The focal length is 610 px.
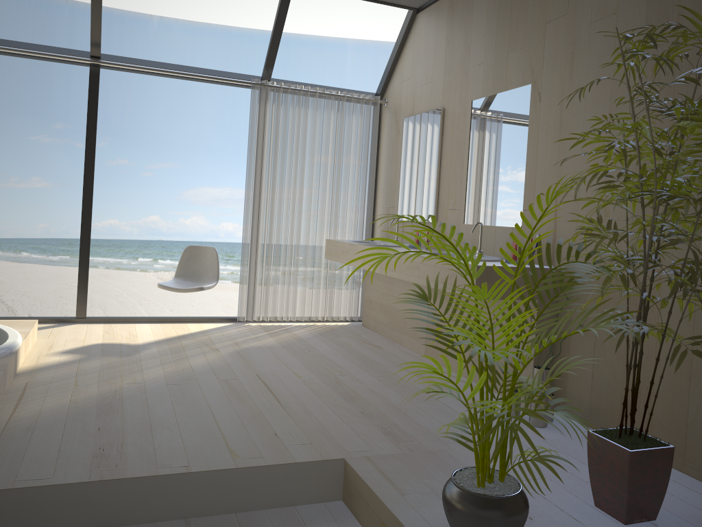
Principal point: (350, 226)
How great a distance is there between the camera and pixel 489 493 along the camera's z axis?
176 cm

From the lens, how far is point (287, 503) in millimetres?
2386

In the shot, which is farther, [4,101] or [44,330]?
[4,101]

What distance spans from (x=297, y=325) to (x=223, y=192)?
1039 centimetres

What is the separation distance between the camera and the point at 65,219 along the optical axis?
14.0 metres

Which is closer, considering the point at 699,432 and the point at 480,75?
the point at 699,432

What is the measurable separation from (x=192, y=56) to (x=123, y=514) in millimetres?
14131

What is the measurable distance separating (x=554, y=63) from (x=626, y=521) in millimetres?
2383

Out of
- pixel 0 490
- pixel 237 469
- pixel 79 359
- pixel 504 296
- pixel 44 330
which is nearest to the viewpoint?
pixel 0 490

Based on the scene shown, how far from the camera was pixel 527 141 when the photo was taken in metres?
3.64

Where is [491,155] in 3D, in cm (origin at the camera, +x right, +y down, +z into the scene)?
(92, -47, 398)

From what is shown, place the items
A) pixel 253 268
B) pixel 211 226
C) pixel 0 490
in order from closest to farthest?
pixel 0 490
pixel 253 268
pixel 211 226

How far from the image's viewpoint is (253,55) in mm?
15244

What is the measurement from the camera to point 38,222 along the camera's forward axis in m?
13.8

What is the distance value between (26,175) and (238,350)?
1157 cm

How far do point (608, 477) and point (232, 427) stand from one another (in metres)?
1.56

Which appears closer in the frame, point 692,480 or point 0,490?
point 0,490

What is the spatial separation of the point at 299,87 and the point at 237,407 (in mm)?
3138

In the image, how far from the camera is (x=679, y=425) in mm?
2575

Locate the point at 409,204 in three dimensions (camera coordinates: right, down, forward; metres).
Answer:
(0.48, -0.18, 5.00)

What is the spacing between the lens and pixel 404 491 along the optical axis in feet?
7.23

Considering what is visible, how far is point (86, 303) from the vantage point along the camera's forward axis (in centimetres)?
486

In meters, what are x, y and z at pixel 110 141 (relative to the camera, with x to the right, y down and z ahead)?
(-5.71, -2.04, 14.39)
